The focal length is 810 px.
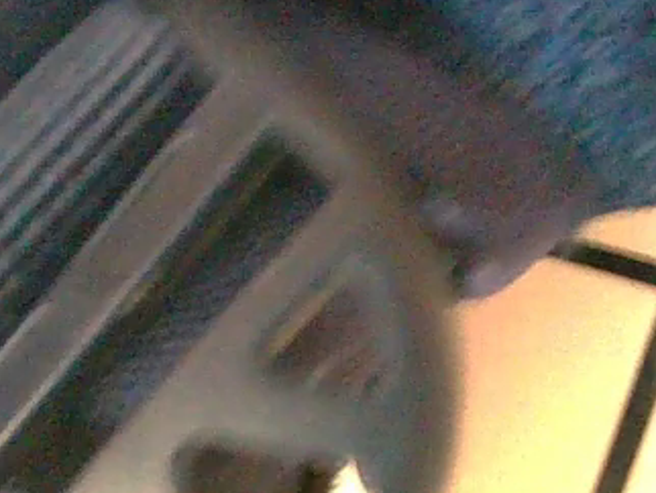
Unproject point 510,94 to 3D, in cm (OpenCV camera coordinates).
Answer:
(1.3, -1.1, 6.1)

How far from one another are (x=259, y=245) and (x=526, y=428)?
7.7 centimetres

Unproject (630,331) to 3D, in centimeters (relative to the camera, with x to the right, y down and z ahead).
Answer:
(4.2, 1.2, 11.5)

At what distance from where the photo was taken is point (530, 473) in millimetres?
114

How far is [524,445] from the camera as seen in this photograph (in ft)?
0.379

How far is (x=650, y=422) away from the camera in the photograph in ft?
0.365

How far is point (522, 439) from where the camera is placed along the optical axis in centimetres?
11.6

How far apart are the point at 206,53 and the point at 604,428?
0.086 m

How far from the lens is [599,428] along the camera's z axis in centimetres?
11.3

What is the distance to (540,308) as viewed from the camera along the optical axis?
0.119 m

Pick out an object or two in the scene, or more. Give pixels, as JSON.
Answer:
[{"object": "grey ribbed plastic strap buckle", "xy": [168, 439]}]

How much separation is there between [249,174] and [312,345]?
11 millimetres

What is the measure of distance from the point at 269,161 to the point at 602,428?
81mm

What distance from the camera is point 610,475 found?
11.2 cm

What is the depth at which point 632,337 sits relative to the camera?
0.376 ft
